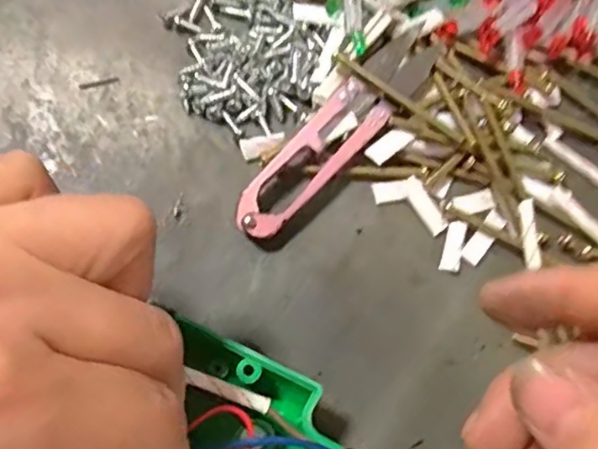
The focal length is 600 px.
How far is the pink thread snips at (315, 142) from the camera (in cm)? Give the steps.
Endpoints: (247, 236), (435, 46)
Physical size: about 9.8 cm
Size in pixels = sqrt((435 - 247)^2 + (236 - 46)^2) = 267 px
Depth = focal length * physical size / size in pixels = 600 * 9.8 / 267 = 22.0 cm
